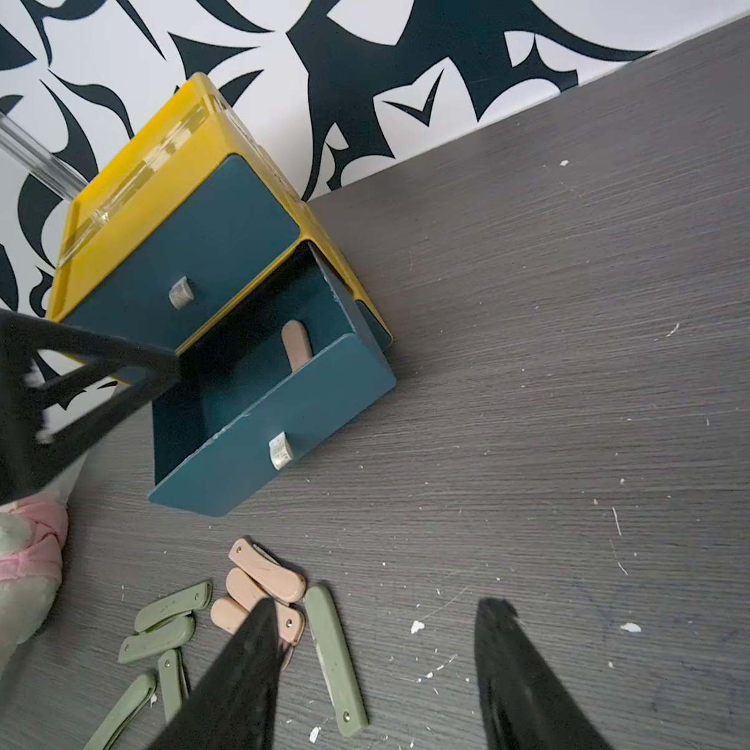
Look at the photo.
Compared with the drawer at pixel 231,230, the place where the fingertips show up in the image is lower.
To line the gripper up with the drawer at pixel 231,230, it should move 110 millimetres left and 44 millimetres up.
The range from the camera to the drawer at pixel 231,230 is 288 millimetres.
